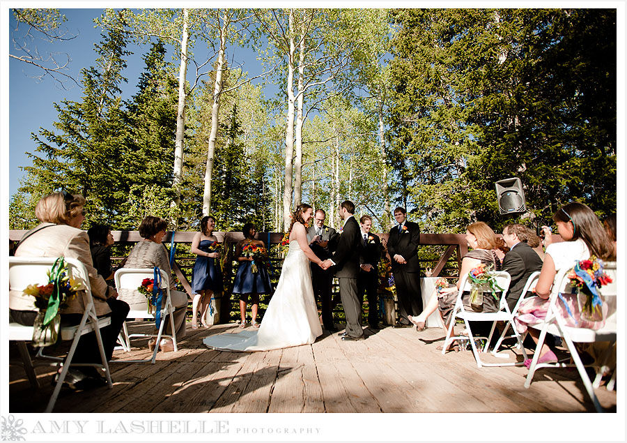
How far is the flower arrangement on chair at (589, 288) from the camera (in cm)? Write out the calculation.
Edge pixels: (580, 260), (601, 321)
Actual span ≈ 37.8 cm
Span in the image = √((601 - 580)² + (321 - 260)²) = 65 px
Focal length ≈ 330 px
Distance = focal length × actual span / span in the image = 330 × 37.8 / 65 = 191.9 cm
